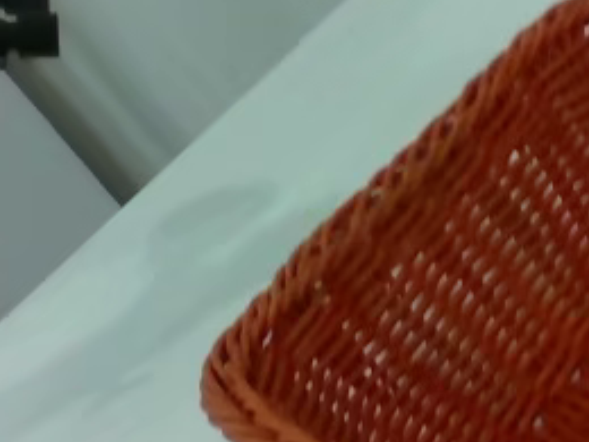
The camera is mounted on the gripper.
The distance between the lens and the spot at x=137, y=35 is 143.3 centimeters.
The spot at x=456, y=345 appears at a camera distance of 42.8 centimeters.
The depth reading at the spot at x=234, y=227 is 73.1 centimeters.
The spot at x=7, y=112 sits 170.3 centimeters from the camera.
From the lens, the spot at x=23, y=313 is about 82.4 centimeters away.
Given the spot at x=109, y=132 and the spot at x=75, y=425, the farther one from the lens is the spot at x=109, y=132.
